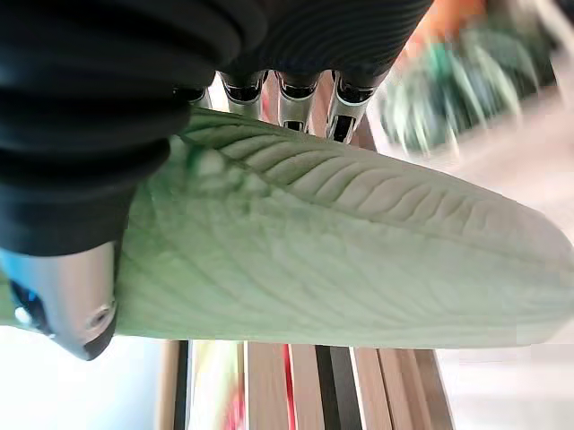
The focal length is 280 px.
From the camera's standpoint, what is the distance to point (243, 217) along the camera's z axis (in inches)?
3.21

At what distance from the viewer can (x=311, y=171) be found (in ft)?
0.299

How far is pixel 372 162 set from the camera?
0.102 meters

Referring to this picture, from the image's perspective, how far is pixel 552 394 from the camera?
0.379 m

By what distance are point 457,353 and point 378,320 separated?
0.508 m

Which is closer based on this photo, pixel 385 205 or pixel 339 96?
pixel 385 205

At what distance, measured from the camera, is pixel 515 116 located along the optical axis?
1.120 feet

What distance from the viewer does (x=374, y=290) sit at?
0.299 feet

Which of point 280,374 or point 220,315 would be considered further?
point 280,374

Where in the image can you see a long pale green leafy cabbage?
[341,260]

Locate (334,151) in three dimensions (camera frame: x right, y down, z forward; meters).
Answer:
(0.022, -0.027, 0.100)

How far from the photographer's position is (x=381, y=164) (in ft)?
0.333

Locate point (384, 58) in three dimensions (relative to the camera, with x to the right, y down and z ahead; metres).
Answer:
(0.034, -0.051, 0.086)

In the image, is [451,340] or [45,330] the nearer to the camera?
[45,330]

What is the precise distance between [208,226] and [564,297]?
0.413 feet

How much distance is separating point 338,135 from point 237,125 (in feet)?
0.283

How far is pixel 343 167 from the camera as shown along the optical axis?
0.314ft

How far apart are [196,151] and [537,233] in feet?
0.395
